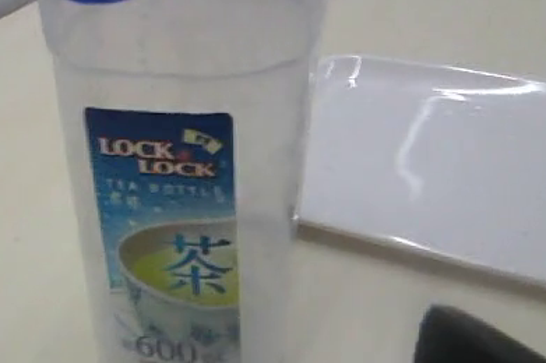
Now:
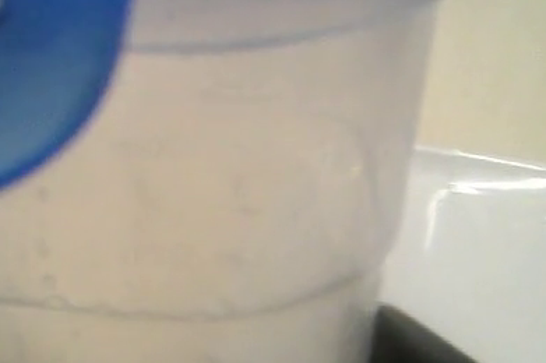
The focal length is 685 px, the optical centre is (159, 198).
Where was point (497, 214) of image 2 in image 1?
[419, 116]
